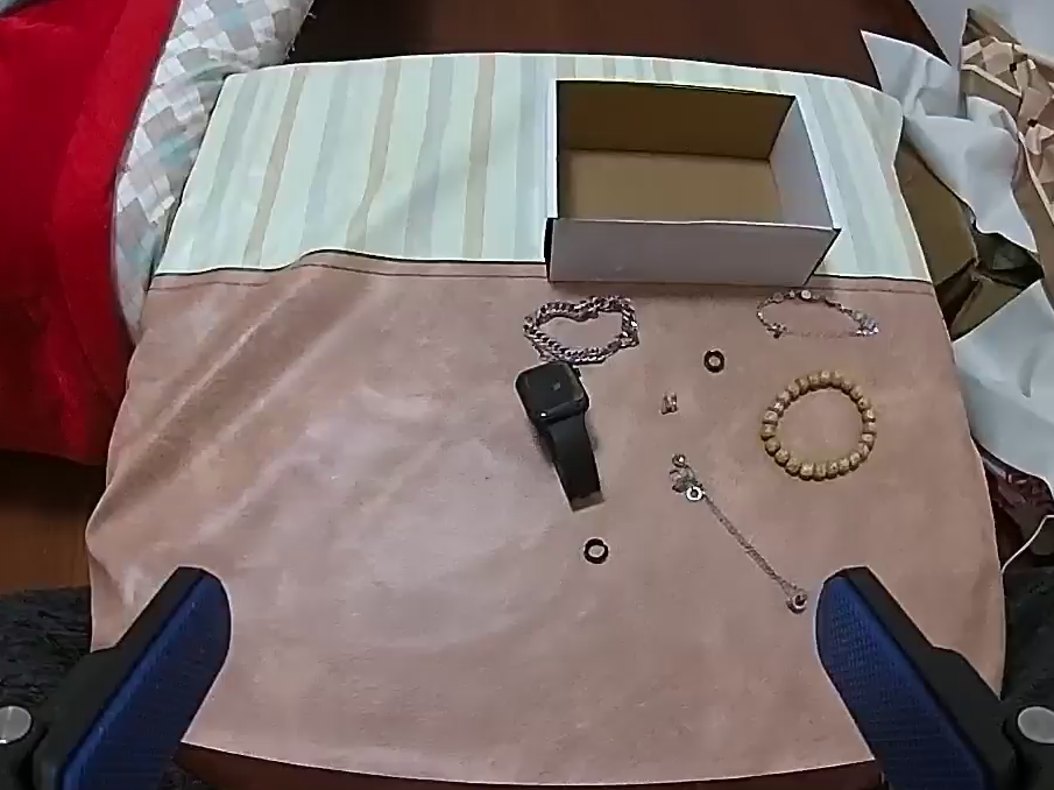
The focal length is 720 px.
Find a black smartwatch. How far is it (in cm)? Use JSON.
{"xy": [549, 389], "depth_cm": 38.5}
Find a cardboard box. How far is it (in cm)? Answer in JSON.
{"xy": [672, 184], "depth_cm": 49.9}
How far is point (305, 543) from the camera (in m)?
0.39
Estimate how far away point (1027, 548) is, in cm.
75.1
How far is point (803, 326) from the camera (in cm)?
45.2
